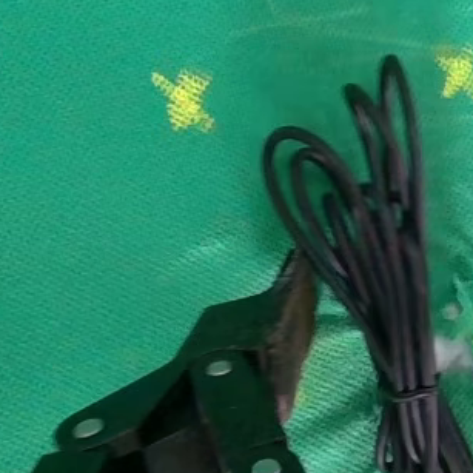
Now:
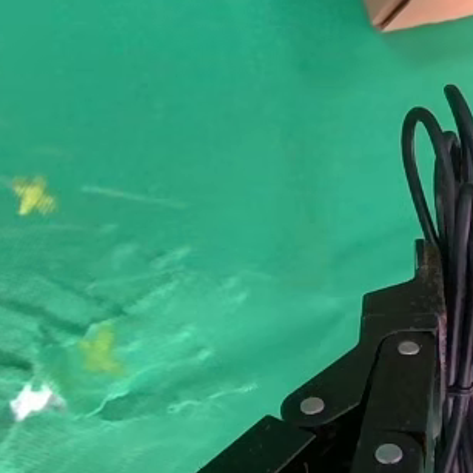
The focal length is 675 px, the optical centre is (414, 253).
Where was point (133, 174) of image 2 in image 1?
out of view
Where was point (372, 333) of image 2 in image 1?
on the gripper
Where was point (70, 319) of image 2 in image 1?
out of view
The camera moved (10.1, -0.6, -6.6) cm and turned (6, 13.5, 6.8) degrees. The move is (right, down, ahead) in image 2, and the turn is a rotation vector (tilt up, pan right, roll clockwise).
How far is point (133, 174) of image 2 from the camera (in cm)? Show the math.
Match in image 1: out of view, so can't triangulate
Depth by eye ≈ 24.7 cm
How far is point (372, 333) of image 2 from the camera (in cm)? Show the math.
Match in image 1: it moves with the camera, so can't triangulate
Depth by eye ≈ 12.3 cm
